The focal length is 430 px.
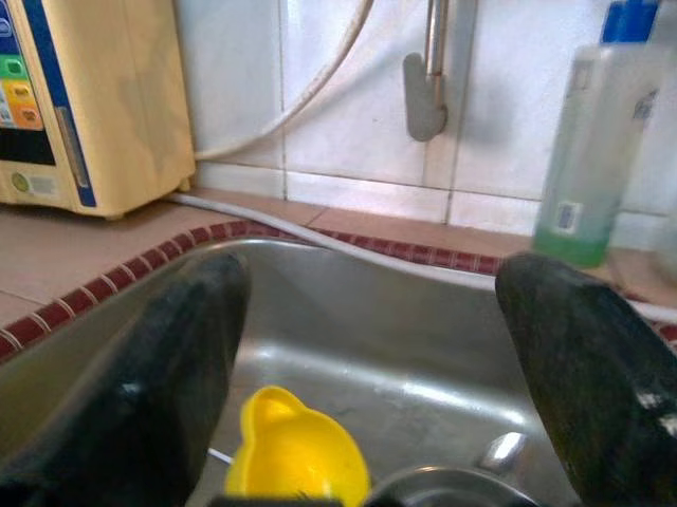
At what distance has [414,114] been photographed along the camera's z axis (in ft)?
1.16

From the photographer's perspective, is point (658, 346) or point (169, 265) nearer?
point (658, 346)

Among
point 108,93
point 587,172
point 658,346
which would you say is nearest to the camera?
point 658,346

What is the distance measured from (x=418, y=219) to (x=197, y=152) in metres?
0.28

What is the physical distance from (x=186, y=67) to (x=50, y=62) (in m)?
0.17

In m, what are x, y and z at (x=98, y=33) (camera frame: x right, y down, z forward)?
(-0.201, -0.180, 0.350)

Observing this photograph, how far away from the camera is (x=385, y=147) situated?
444 mm

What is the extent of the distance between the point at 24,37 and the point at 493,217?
0.44 metres

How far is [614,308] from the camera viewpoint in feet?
0.23

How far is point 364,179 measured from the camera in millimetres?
466

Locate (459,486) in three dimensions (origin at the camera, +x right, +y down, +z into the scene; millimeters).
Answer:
(96, 191, 336)

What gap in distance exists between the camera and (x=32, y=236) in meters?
0.40

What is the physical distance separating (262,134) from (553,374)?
0.44 m

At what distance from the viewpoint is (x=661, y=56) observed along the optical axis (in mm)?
295

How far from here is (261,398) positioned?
0.992ft

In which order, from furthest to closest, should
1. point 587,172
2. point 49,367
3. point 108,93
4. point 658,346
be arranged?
point 108,93 > point 587,172 > point 49,367 > point 658,346

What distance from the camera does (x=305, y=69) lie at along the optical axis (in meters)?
0.44

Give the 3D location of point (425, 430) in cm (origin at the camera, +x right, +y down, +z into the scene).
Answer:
(8.0, 16.9, 39.1)

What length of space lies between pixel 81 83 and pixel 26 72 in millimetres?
48

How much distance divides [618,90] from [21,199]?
529 mm

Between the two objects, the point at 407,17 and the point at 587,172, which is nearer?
the point at 587,172

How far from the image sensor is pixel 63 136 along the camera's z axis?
0.36 metres

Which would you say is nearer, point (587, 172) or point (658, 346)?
point (658, 346)
